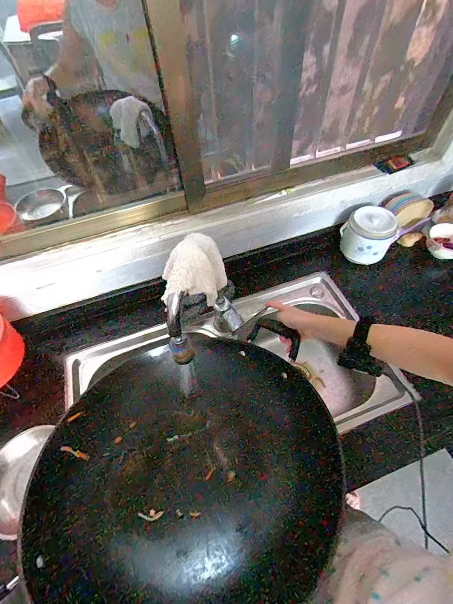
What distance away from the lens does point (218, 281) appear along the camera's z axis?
49.0 centimetres

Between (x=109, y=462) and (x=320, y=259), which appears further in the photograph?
(x=320, y=259)

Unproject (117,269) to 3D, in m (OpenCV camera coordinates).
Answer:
(-0.277, -0.082, 0.732)

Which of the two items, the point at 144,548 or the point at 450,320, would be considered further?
the point at 450,320

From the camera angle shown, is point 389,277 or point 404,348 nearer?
point 404,348

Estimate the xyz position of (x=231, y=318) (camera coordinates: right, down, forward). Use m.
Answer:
(0.012, 0.040, 0.692)

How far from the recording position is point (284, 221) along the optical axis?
2.731 feet

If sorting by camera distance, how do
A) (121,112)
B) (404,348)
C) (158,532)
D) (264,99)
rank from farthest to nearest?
(121,112), (264,99), (158,532), (404,348)

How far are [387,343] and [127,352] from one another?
2.020 ft

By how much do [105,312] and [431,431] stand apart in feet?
2.50

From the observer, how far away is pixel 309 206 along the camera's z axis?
0.81 metres

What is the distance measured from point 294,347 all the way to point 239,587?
0.37 metres

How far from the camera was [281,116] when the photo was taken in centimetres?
68.4

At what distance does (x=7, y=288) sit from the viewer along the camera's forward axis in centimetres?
67.9

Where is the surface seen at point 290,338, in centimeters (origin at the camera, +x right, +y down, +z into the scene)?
(12.6, 7.3, 57.4)

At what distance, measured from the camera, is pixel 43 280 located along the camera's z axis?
693mm

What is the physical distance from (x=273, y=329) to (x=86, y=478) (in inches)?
16.85

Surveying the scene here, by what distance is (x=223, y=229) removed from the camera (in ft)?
2.70

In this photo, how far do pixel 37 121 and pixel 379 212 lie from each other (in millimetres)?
1183

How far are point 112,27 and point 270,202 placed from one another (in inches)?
35.36

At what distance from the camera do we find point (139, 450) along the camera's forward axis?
1.770ft

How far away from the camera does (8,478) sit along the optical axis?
566mm

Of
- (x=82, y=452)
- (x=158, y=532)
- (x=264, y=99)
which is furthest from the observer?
(x=264, y=99)
